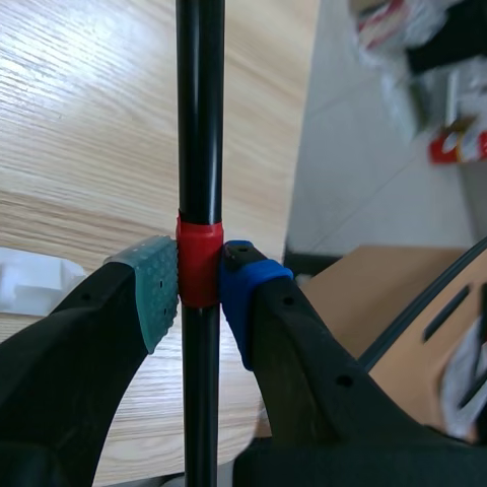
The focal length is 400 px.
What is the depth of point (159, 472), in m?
0.33
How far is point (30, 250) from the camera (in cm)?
26.7
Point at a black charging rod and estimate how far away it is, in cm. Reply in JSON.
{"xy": [200, 121], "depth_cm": 10.4}
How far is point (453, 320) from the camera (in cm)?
62.2
